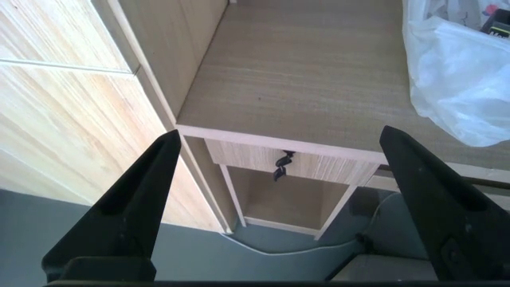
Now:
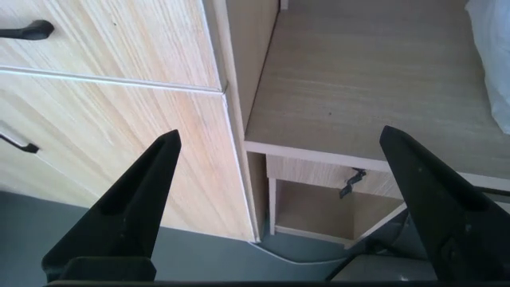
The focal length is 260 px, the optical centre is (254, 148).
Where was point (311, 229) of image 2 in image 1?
[279, 221]
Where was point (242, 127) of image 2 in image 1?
[170, 110]
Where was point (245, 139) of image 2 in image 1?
[177, 123]
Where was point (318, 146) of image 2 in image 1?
[243, 128]
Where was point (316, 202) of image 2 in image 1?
[286, 194]
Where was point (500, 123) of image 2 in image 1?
[416, 105]
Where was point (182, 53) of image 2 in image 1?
[85, 35]
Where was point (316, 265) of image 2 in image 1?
[287, 256]
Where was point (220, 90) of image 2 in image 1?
[130, 72]
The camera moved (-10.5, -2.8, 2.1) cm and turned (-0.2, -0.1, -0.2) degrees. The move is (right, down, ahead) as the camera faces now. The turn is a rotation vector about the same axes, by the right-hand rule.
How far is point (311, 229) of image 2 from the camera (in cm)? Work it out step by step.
Match in image 1: (279, 221)
Lens distortion: small
With the camera's turn undone = (279, 221) rotated by (0.2, 0.1, 0.2) degrees = (279, 220)
Parallax in x = 279 - 311 = -32 px
Pixels from centre = 279 - 254 = 25 px
Depth = (focal length * move right - pixels from centre * move ahead) / parallax = (260 * (-10.5) - 25 * 2.1) / (-32) = (-2730 - 52.5) / (-32) = -2782.5 / (-32) = 87.0 cm
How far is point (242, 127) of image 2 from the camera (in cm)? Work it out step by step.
Match in image 1: (170, 110)
Lens distortion: small
With the camera's turn undone = (170, 110) rotated by (0.2, 0.1, 0.2) degrees = (171, 109)
Parallax in x = 171 - 242 = -71 px
Pixels from centre = 171 - 254 = -83 px
Depth = (focal length * move right - pixels from centre * move ahead) / parallax = (260 * (-10.5) - (-83) * 2.1) / (-71) = (-2730 - (-174.3)) / (-71) = -2555.7 / (-71) = 36.0 cm
